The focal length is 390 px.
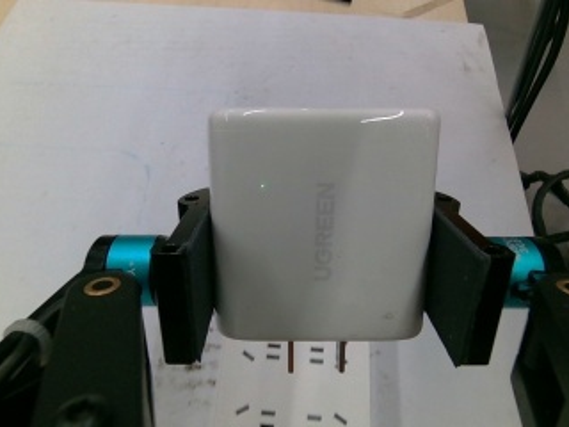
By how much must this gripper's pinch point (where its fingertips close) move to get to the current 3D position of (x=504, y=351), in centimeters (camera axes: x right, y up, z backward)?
(13.6, -8.3, -13.9)

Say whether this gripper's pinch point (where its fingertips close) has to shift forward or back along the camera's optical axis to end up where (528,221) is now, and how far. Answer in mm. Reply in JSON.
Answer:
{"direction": "forward", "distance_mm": 184}

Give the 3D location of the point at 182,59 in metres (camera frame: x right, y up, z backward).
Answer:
(-0.099, 0.149, -0.371)

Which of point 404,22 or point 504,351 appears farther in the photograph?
point 404,22

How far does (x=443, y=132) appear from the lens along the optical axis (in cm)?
33.5

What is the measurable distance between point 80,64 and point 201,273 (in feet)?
1.218

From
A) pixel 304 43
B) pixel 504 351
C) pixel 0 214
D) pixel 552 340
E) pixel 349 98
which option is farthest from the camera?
pixel 304 43

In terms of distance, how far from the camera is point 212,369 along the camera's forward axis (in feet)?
0.802

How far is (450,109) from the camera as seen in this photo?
34.7cm

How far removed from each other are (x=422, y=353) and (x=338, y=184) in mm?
210

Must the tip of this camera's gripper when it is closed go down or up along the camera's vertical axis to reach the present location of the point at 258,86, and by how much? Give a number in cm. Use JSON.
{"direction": "up", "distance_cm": 12.5}

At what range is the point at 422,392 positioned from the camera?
0.791 feet

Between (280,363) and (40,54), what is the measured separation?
1.222 ft

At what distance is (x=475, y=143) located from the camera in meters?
0.331

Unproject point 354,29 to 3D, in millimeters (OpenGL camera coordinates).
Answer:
(72, 187, -393)

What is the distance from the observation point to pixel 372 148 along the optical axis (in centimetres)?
8.1

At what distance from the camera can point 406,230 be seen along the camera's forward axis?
0.085 m

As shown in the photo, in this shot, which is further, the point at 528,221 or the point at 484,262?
the point at 528,221

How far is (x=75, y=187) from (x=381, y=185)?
0.291m

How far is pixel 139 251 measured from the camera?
0.083m

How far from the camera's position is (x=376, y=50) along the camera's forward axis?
1.243ft

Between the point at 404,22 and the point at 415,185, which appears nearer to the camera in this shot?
the point at 415,185

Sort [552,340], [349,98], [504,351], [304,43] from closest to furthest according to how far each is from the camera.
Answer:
[552,340] < [504,351] < [349,98] < [304,43]

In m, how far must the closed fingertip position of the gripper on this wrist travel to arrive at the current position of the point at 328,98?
0.263

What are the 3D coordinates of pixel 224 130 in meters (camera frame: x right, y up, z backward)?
(-0.013, 0.017, -0.081)

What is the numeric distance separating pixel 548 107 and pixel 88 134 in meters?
1.398

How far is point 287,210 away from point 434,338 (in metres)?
0.216
